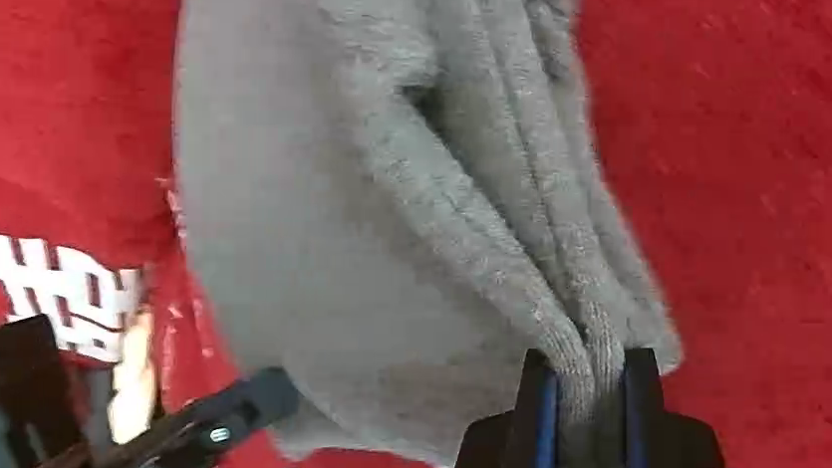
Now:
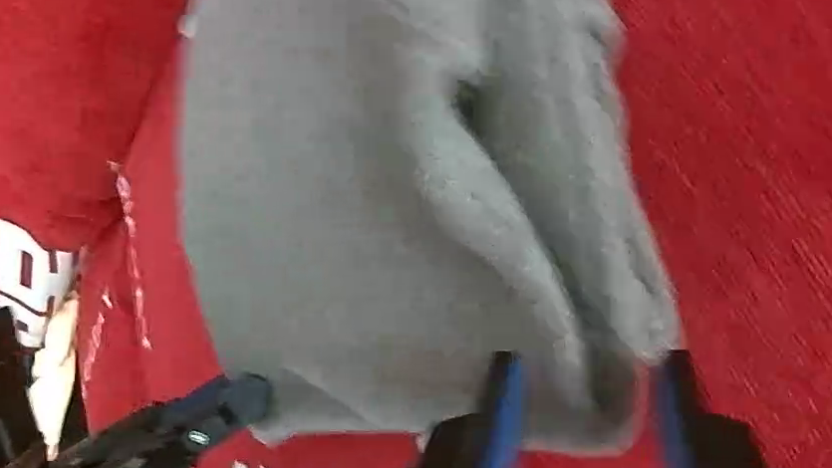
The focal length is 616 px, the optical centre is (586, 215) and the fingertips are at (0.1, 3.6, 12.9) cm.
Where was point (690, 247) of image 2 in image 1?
[687, 232]
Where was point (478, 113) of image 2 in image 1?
[437, 110]
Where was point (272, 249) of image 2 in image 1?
[272, 261]
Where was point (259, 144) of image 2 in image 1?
[247, 160]
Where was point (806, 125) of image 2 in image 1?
[806, 80]
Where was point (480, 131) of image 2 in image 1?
[442, 131]
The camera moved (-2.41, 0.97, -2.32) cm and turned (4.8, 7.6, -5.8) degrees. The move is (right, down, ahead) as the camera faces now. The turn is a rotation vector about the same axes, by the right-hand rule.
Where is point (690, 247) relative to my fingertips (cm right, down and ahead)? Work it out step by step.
In image 1: (687, 232)
Lens distortion: small
Corrected for the turn = (687, 232) rotated by (-4.8, -7.6, 5.8) degrees = (600, 289)
Shift in x = 600 - 690 = -90 px
Pixels from centre = 600 - 586 = 14 px
Depth = (focal length × move right - pixels from centre × move ahead) / shift = (616 × (-2.41) - 14 × (-2.32)) / (-90) = (-1484.56 - (-32.48)) / (-90) = -1452.08 / (-90) = 16.1 cm
Right of the camera = (x - centre x) × depth / focal length = (690 - 586) × 16.1 / 616 = 2.7 cm
Down from the camera = (y - centre y) × depth / focal length = (247 - 215) × 16.1 / 616 = 0.8 cm
From the fingertips = (right, down, depth) - fingertips = (2.7, 0.8, 16.1) - (0.1, 3.6, 12.9) = (2.6, -2.8, 3.2) cm
Between the fingers? no
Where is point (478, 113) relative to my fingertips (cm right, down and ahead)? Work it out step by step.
In image 1: (437, 110)
Lens distortion: small
Corrected for the turn = (437, 110) rotated by (-4.8, -7.6, 5.8) degrees = (359, 140)
Shift in x = 359 - 478 = -119 px
Pixels from centre = 359 - 586 = -227 px
Depth = (focal length × move right - pixels from centre × move ahead) / shift = (616 × (-2.41) - (-227) × (-2.32)) / (-119) = (-1484.56 - 526.64) / (-119) = -2011.2 / (-119) = 16.9 cm
Right of the camera = (x - centre x) × depth / focal length = (478 - 586) × 16.9 / 616 = -3.0 cm
Down from the camera = (y - centre y) × depth / focal length = (113 - 215) × 16.9 / 616 = -2.8 cm
From the fingertips = (right, down, depth) - fingertips = (-3.0, -2.8, 16.9) - (0.1, 3.6, 12.9) = (-3.1, -6.4, 4.0) cm
Between the fingers? no
